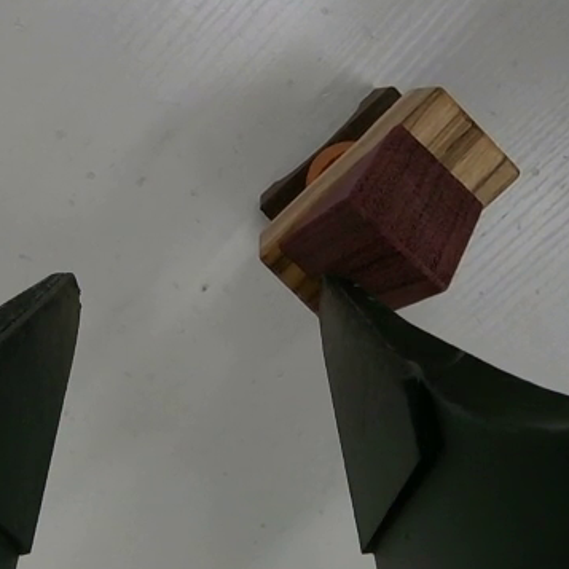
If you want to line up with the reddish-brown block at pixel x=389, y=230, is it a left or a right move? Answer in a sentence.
The answer is right.
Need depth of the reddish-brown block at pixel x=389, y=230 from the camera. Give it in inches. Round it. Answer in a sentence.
It's about 5 inches away.
